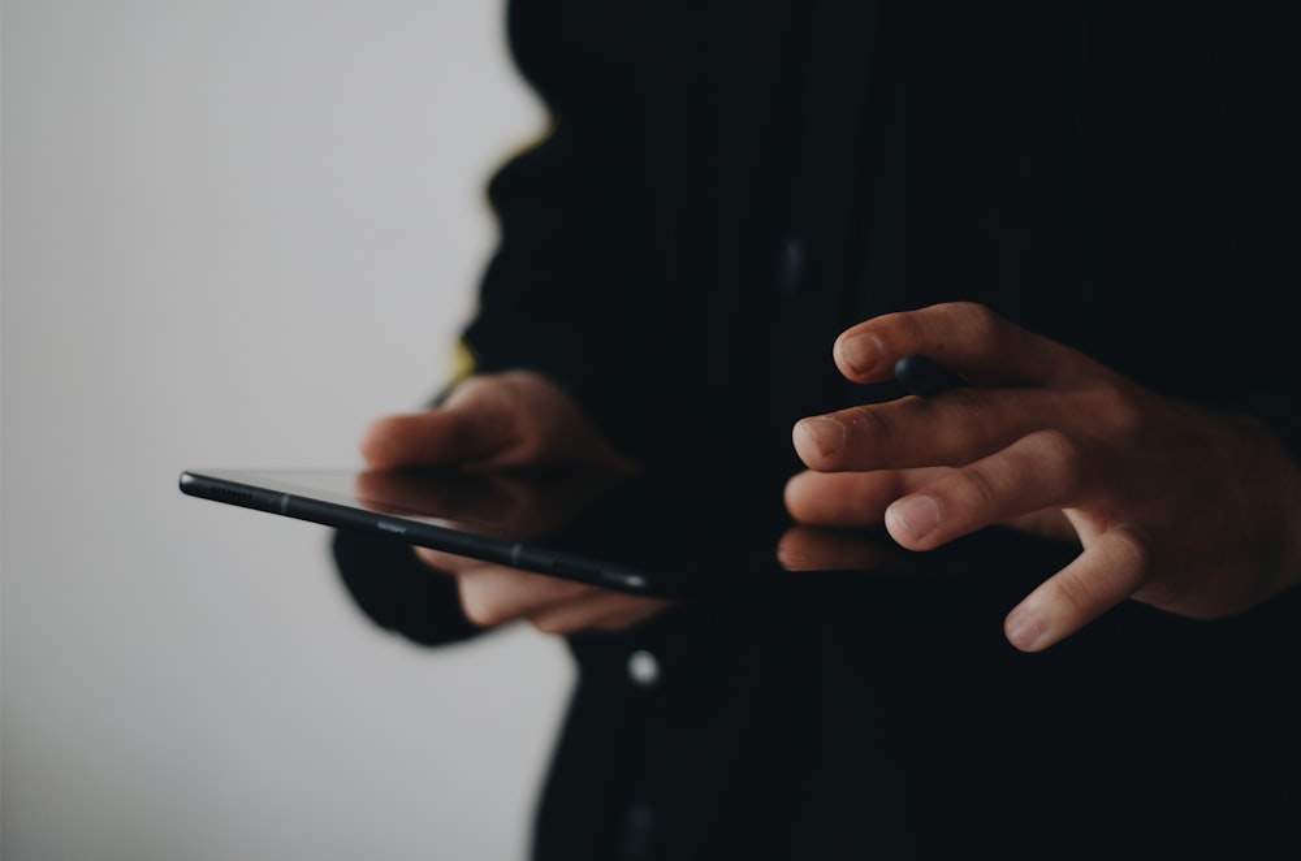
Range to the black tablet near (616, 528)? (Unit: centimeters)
38.8
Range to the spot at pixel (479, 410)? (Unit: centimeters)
55.7
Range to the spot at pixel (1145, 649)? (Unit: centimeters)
52.8
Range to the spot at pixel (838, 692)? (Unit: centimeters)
56.5
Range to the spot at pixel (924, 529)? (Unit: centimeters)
35.5
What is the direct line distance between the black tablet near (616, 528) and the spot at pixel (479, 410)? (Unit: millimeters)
181
